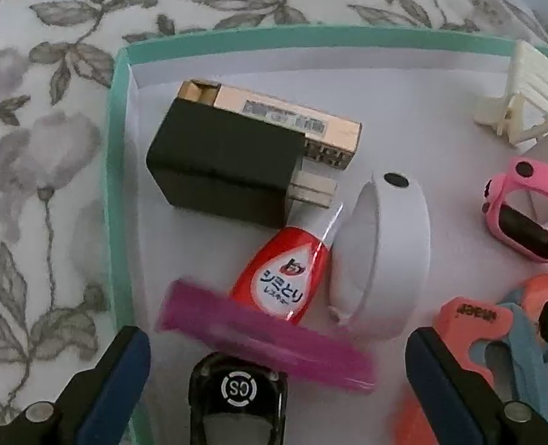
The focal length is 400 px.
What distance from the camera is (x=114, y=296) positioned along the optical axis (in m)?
0.129

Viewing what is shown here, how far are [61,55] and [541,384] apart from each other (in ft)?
0.951

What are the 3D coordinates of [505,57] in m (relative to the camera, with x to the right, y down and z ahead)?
(0.146, -0.105, 0.205)

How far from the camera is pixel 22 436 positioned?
60 mm

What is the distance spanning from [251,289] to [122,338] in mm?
55

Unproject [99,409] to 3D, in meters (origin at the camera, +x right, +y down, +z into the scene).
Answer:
(-0.039, 0.041, 0.075)

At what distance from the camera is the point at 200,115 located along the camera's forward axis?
5.43 inches

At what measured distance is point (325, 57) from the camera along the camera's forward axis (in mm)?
194

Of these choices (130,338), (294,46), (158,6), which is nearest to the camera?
(130,338)

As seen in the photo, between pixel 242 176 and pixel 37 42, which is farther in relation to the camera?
pixel 37 42

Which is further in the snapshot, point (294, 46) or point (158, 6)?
point (158, 6)

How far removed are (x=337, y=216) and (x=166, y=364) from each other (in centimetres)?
9.2

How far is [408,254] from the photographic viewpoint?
0.402ft

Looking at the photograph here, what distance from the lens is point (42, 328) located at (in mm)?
150

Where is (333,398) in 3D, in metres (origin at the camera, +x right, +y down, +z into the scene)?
(0.024, 0.072, 0.150)

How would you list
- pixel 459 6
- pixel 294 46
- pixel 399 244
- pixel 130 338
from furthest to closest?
1. pixel 459 6
2. pixel 294 46
3. pixel 399 244
4. pixel 130 338

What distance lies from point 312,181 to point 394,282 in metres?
0.053

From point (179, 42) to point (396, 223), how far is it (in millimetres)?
126

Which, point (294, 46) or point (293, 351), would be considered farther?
point (294, 46)

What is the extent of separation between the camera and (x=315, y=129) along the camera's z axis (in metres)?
0.164

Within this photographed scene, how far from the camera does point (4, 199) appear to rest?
0.166 meters

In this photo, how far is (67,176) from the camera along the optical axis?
0.566ft

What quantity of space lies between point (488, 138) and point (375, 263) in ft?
0.434
